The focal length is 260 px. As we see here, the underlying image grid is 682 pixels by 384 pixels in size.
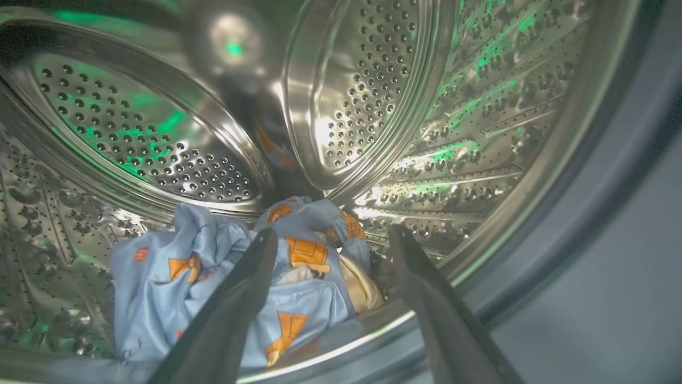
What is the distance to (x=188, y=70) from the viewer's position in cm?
29.1

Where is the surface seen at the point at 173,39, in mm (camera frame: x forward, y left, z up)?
(266, 170, 152)

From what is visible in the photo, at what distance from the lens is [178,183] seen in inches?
13.34

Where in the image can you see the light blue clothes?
[154, 298]

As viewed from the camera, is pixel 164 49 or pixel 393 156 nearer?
pixel 164 49

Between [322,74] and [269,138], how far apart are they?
10.7cm

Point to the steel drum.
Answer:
(373, 96)

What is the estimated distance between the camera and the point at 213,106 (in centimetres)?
32.0

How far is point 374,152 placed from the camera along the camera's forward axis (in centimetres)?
37.6

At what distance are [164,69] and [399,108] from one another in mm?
285

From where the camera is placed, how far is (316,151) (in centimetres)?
37.1

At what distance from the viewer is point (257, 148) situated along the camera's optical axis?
360 mm

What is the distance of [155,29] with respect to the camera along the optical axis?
0.25 m

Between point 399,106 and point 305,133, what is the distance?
13.3 centimetres

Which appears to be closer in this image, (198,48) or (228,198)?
(198,48)

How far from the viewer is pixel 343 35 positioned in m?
0.30

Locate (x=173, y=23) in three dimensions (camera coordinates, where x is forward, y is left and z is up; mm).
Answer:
(254, 164, 162)

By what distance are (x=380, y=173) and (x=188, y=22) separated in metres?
0.28
